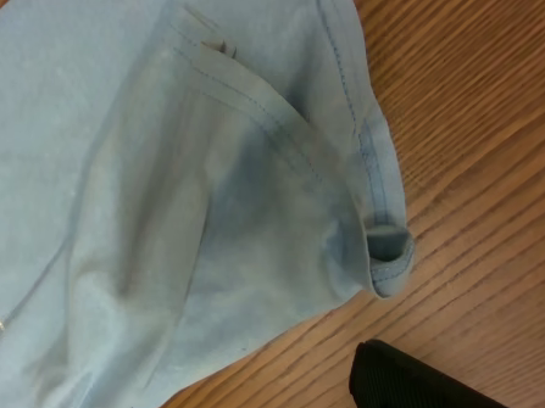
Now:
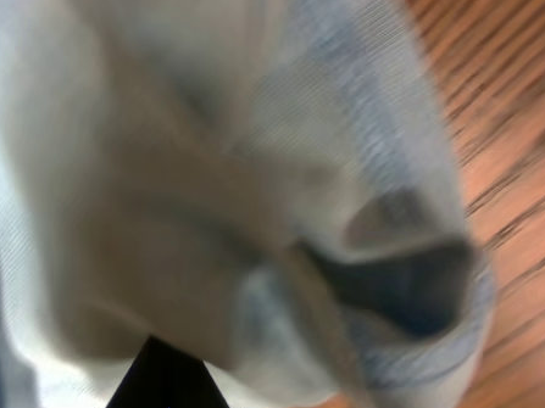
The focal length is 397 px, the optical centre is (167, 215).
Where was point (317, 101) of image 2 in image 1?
[357, 168]
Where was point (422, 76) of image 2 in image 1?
[395, 166]
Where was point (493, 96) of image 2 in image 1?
[419, 178]
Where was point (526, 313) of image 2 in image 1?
[426, 275]
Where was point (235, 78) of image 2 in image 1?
[330, 154]
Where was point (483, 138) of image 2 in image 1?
[414, 194]
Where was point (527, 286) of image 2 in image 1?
[427, 262]
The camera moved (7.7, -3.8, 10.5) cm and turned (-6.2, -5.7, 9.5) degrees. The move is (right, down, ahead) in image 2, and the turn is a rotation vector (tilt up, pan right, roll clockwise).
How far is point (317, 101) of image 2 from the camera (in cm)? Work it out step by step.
Same point in image 1: (357, 168)
Lens distortion: small
Corrected for the turn = (357, 168) rotated by (6.2, 5.7, -9.5) degrees = (398, 83)
Shift in x = 398 − 317 = 81 px
Pixels from centre = 398 − 167 = 231 px
Depth = (focal length × move right − pixels from centre × move ahead) / shift = (397 × 7.7 − 231 × 10.5) / 81 = (3056.9 − 2425.5) / 81 = 631.4 / 81 = 7.8 cm
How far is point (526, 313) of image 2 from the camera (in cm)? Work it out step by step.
Same point in image 1: (426, 275)
Lens distortion: small
Corrected for the turn = (426, 275) rotated by (6.2, 5.7, -9.5) degrees = (488, 185)
Shift in y = 185 − 313 = -128 px
Pixels from centre = 185 − 215 = -30 px
Depth = (focal length × move down − pixels from centre × move ahead) / shift = (397 × (-3.8) − (-30) × 10.5) / (-128) = (-1508.6 − (-315)) / (-128) = -1193.6 / (-128) = 9.3 cm
